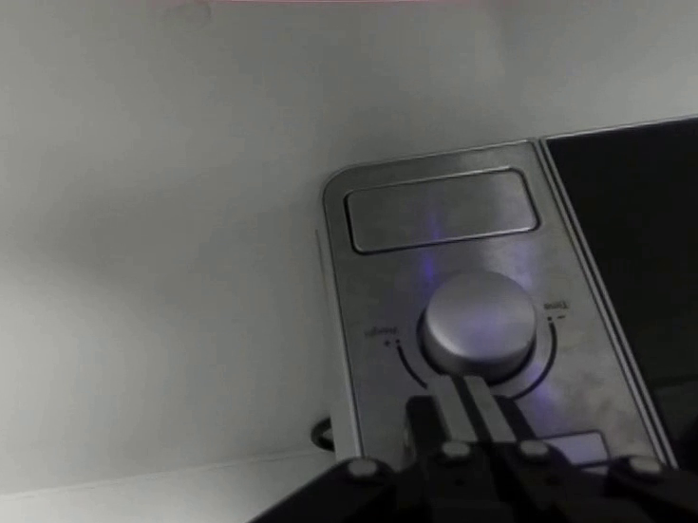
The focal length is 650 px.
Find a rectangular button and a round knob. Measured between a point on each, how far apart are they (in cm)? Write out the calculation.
Rectangular button: pixel (445, 210), depth: about 21.2 cm
Round knob: pixel (479, 316), depth: about 17.7 cm
Difference across the image: about 3.6 cm
Depth difference = 21.2 - 17.7 = 3.5 cm
Straight-line distance = sqrt(difference across the image^2 + depth difference^2) = sqrt(3.6^2 + 3.5^2) = 5.0 cm
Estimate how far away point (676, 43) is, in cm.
21.0
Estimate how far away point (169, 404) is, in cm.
38.8
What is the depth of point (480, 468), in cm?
11.9
